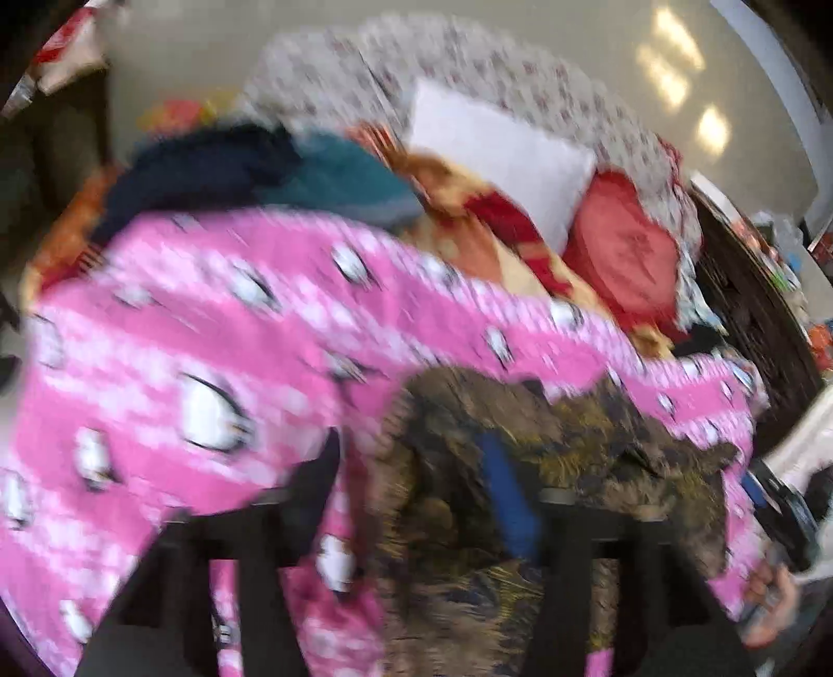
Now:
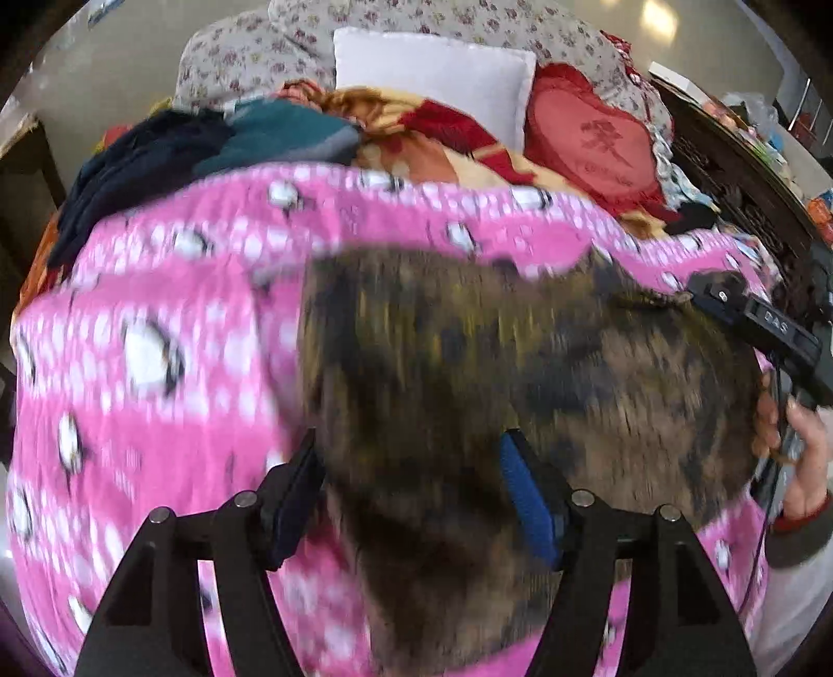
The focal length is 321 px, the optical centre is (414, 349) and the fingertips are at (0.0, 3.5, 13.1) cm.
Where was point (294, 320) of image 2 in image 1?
[370, 429]
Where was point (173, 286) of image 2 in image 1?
[240, 344]
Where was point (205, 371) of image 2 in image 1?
[273, 452]
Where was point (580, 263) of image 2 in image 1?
[594, 390]
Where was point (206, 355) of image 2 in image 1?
[277, 435]
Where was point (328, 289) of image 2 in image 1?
[414, 417]
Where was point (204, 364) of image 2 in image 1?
[273, 443]
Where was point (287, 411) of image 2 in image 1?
[354, 510]
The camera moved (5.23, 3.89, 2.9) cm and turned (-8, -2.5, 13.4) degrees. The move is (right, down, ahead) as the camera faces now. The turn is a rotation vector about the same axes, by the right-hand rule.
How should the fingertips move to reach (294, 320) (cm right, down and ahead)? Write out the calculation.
Match in image 1: (370, 429)
Lens distortion: small
Without the rotation = (370, 429) rotated by (8, 2.5, -13.4) degrees = (399, 389)
Parallax in x = 399 − 294 = 105 px
Pixels from centre = 399 − 414 = -15 px
Depth = (focal length × move right − pixels from centre × move ahead) / parallax = (321 × 5.23 − (-15) × 2.9) / 105 = (1678.83 − (-43.5)) / 105 = 1722.33 / 105 = 16.4 cm
Right of the camera ≈ -6.5 cm
Down from the camera ≈ -1.6 cm
Offset = (right, down, depth) − fingertips = (-6.5, -1.6, 16.4) − (0.0, 3.5, 13.1) = (-6.5, -5.1, 3.3) cm
Is that point where the fingertips would close? no
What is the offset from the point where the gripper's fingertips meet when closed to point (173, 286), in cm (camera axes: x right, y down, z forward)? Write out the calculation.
Match in image 1: (240, 344)
Lens distortion: too large to triangulate
Estimated depth ≈ 15.6 cm
Right of the camera ≈ -15.1 cm
Down from the camera ≈ -4.0 cm
Offset = (right, down, depth) − fingertips = (-15.1, -4.0, 15.6) − (0.0, 3.5, 13.1) = (-15.1, -7.5, 2.5) cm
Is that point where the fingertips would close? no
